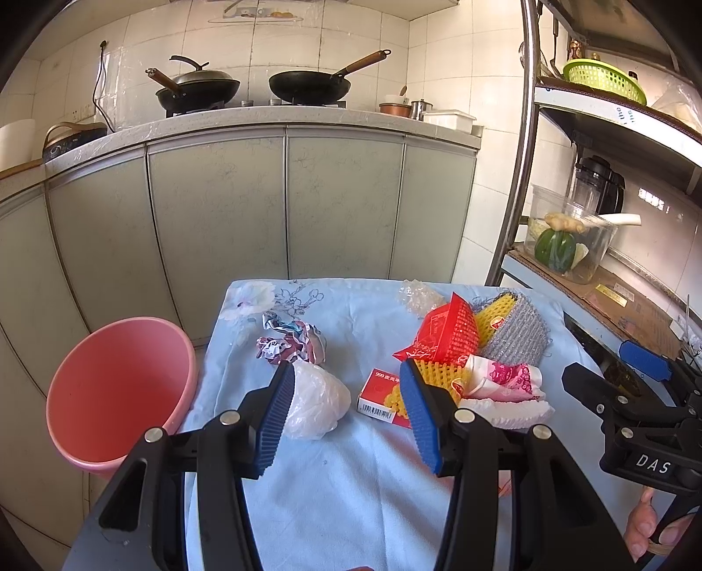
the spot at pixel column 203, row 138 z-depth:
54 cm.
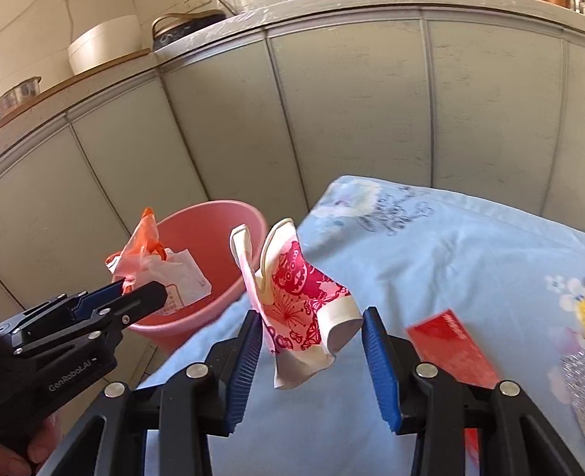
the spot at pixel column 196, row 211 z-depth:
42 cm.
